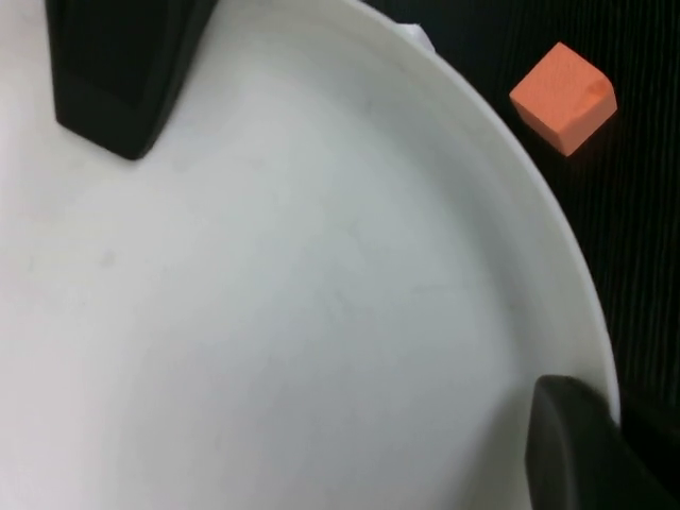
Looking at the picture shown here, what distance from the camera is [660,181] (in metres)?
0.335

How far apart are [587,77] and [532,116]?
0.108 feet

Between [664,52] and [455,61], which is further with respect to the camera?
[455,61]

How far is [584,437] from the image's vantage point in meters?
0.088

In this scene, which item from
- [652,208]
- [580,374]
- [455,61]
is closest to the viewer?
[580,374]

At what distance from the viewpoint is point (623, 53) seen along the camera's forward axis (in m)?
0.362

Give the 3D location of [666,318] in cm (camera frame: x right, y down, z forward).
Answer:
(16.3, 2.7, 31.9)

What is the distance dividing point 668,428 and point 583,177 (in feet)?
0.945

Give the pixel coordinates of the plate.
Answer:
(276, 307)

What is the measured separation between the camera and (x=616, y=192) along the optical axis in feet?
1.132

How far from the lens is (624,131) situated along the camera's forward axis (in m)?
0.351

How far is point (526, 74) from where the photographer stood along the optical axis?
393 mm

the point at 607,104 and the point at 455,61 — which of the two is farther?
the point at 455,61

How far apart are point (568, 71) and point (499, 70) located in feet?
0.208

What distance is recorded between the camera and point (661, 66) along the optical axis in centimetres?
34.9

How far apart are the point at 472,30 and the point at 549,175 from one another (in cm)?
12.2

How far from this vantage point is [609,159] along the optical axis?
352mm

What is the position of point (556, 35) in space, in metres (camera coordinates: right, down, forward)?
(0.132, -0.137, 0.388)
